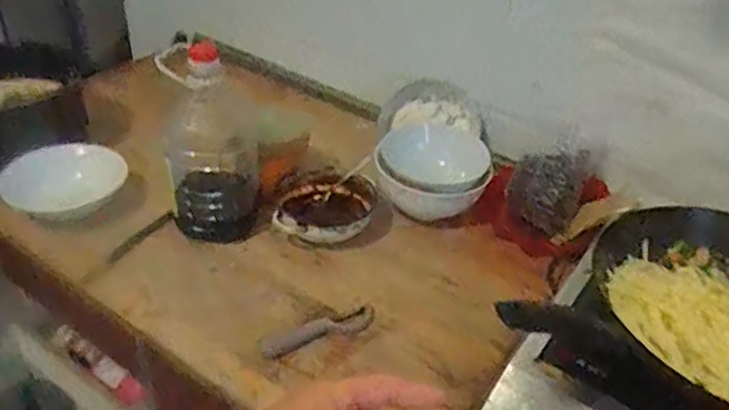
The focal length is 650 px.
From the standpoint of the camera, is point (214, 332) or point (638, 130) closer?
point (214, 332)

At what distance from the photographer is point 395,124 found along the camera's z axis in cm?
118.3

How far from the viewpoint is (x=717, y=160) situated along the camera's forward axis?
3.213ft

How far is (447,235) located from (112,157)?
562 millimetres

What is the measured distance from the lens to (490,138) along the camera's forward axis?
1141 mm

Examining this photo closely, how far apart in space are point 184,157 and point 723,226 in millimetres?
699

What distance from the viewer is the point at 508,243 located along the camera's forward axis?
3.421 ft

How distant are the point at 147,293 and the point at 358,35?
1.908ft

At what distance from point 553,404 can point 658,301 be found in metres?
0.16

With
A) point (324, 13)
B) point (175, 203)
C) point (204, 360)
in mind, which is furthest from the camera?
point (324, 13)

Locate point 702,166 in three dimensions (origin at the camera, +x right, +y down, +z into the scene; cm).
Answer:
(50.6, -5.7, 99.1)

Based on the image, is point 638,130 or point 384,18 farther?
point 384,18

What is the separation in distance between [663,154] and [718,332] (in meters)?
0.40

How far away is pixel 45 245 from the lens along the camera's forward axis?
96.7 centimetres

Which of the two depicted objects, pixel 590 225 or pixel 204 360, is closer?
pixel 204 360

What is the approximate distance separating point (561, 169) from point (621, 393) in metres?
0.42

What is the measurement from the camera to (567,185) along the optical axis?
1.02 m

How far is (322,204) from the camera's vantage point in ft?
3.32

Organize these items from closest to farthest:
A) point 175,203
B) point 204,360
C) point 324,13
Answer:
point 204,360, point 175,203, point 324,13

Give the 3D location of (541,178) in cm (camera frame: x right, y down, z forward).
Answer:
(27.6, -4.1, 102.6)

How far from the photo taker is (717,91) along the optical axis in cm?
96.2

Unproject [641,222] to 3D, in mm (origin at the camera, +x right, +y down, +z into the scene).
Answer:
(347, 22, 826)

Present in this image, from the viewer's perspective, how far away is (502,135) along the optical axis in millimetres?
1129
